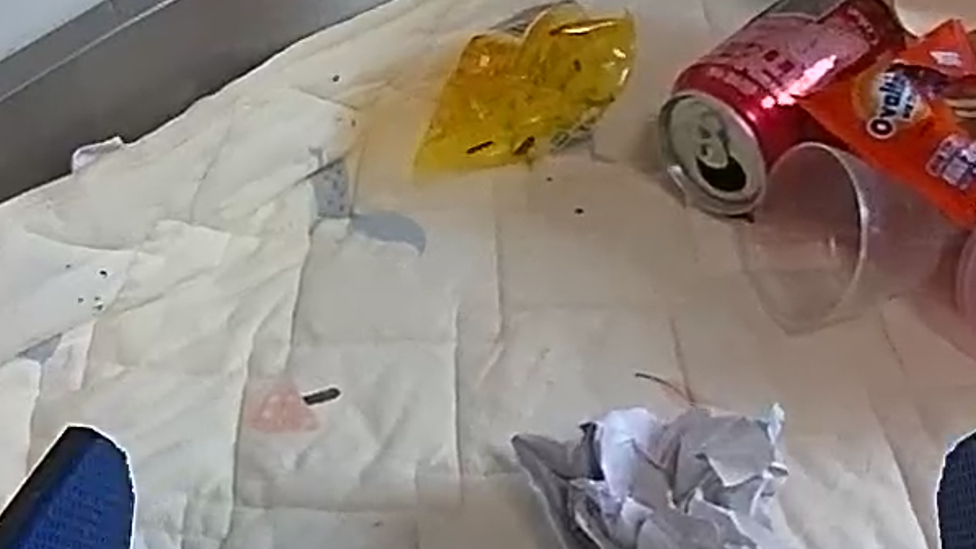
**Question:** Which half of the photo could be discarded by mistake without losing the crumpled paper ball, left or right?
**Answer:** Left.

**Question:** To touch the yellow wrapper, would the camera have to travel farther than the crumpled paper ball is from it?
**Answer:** Yes.

